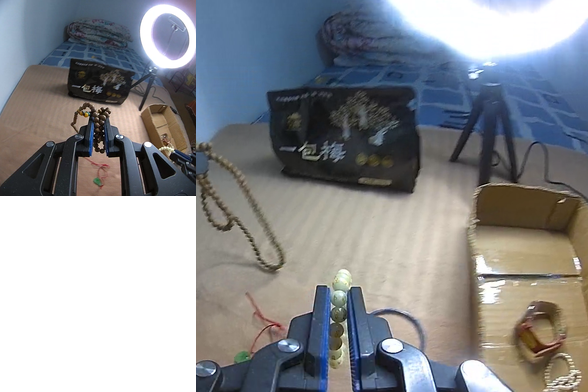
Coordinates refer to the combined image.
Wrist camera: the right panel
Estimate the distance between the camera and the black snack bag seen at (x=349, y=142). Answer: 0.387 meters
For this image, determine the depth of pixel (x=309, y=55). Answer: 0.967 meters
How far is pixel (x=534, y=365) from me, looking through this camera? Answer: 0.200 meters
